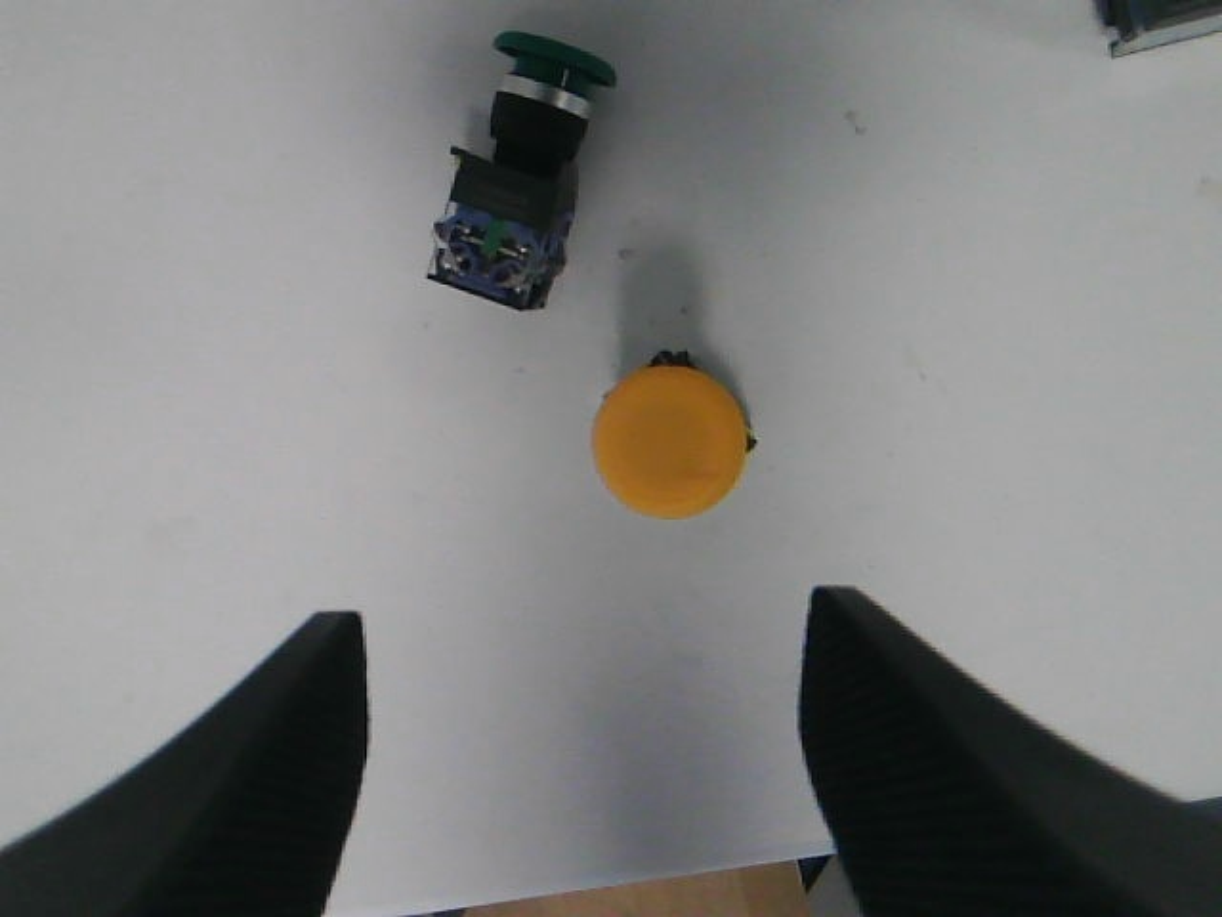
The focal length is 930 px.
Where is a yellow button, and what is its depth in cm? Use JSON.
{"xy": [669, 428], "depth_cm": 23.2}
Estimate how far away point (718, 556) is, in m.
0.305
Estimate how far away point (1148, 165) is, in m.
0.283
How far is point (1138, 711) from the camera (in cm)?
29.6
